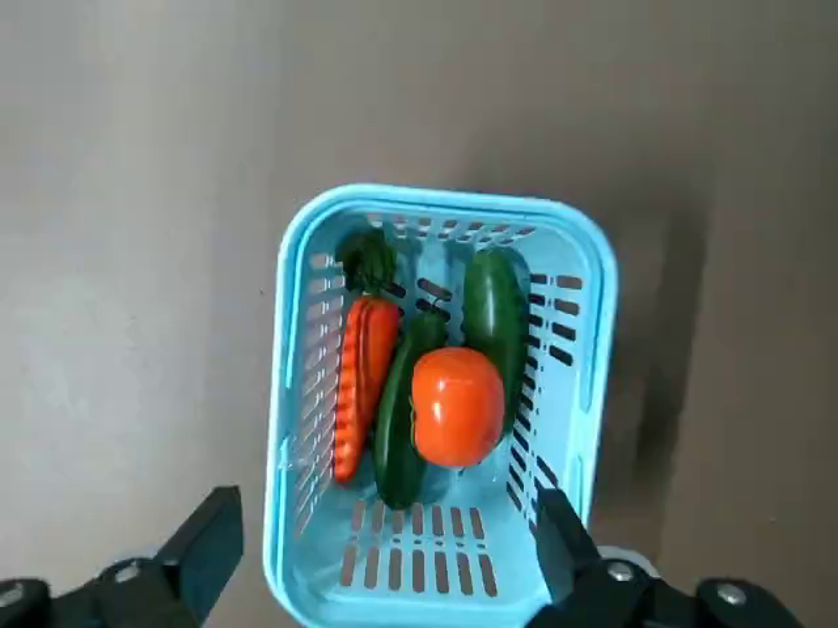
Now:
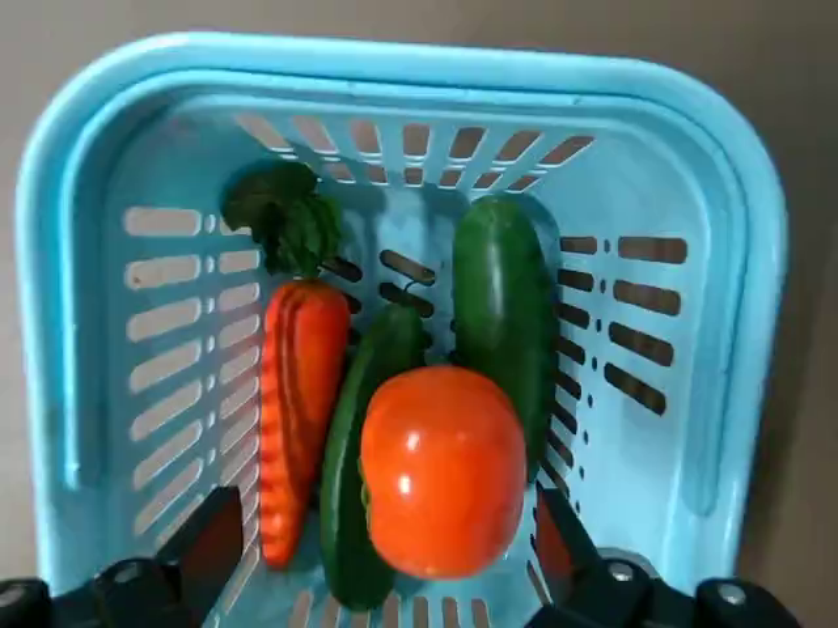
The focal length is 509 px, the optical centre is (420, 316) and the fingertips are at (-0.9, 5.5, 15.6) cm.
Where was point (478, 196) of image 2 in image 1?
[481, 248]
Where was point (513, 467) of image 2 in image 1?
[497, 400]
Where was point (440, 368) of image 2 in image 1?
[455, 349]
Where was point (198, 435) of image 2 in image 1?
[318, 380]
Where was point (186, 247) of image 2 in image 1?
[323, 274]
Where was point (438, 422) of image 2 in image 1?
[455, 375]
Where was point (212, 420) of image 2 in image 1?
[323, 374]
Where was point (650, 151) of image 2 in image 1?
[562, 238]
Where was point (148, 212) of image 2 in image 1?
[317, 256]
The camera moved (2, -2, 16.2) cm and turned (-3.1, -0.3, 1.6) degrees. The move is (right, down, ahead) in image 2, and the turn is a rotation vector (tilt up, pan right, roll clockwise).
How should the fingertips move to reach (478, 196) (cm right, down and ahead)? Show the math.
Same point in image 1: (481, 248)
Lens distortion: small
Without the rotation = (481, 248) rotated by (3.1, 0.3, -1.6) degrees = (482, 218)
Shift in y = 218 − 196 = 22 px
Pixels from centre = 218 − 316 = -98 px
Depth = (focal length × move down − pixels from centre × move ahead) / shift = (509 × (-2) − (-98) × 16.2) / 22 = (-1018 − (-1587.6)) / 22 = 569.6 / 22 = 25.9 cm
Right of the camera = (x − centre x) × depth / focal length = (478 − 420) × 25.9 / 509 = 3.0 cm
Down from the camera = (y − centre y) × depth / focal length = (196 − 316) × 25.9 / 509 = -6.1 cm
From the fingertips = (right, down, depth) − fingertips = (3.0, -6.1, 25.9) − (-0.9, 5.5, 15.6) = (3.9, -11.6, 10.3) cm
Would closing now pinch that exact spot? no
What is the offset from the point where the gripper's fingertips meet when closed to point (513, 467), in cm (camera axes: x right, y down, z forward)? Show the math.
Same point in image 1: (497, 400)
Lens distortion: small
Without the rotation = (497, 400) rotated by (3.1, 0.3, -1.6) degrees = (501, 370)
Shift in y = 370 − 467 = -97 px
Pixels from centre = 370 − 316 = 54 px
Depth = (focal length × move down − pixels from centre × move ahead) / shift = (509 × (-2) − 54 × 16.2) / (-97) = (-1018 − 874.8) / (-97) = -1892.8 / (-97) = 19.5 cm
Right of the camera = (x − centre x) × depth / focal length = (513 − 420) × 19.5 / 509 = 3.6 cm
Down from the camera = (y − centre y) × depth / focal length = (467 − 316) × 19.5 / 509 = 5.8 cm
From the fingertips = (right, down, depth) − fingertips = (3.6, 5.8, 19.5) − (-0.9, 5.5, 15.6) = (4.5, 0.3, 3.9) cm
Would closing now pinch that exact spot? no
